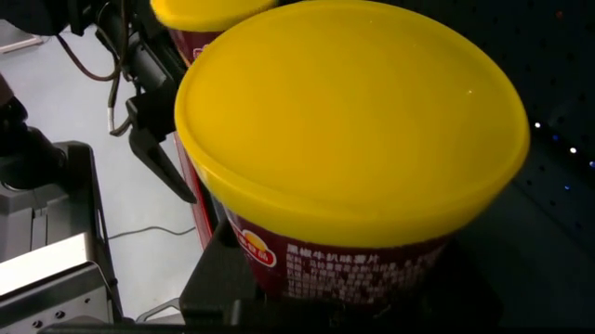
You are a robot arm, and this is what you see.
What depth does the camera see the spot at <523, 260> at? Approximately 282mm
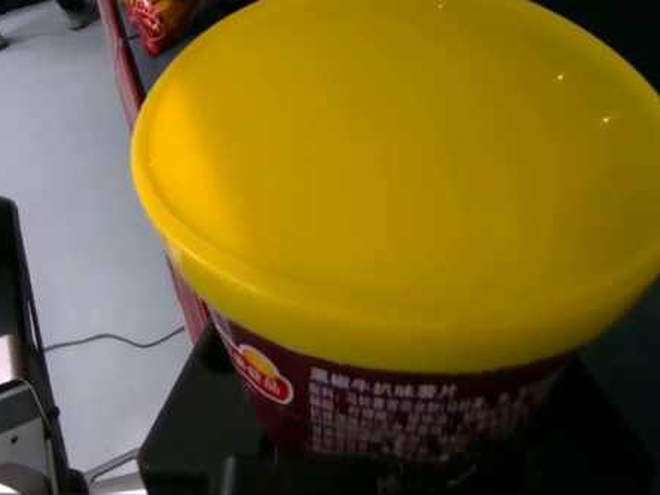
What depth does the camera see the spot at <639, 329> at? Approximately 313mm
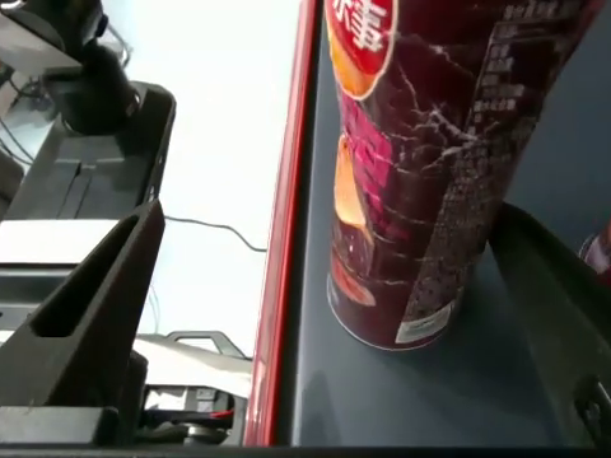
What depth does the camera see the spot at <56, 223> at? Approximately 413mm
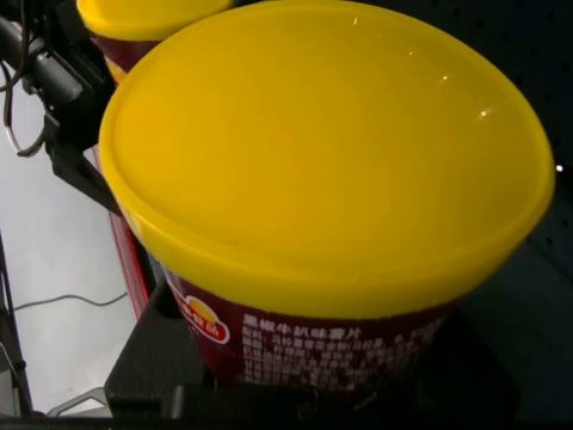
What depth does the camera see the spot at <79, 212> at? Approximately 1510mm
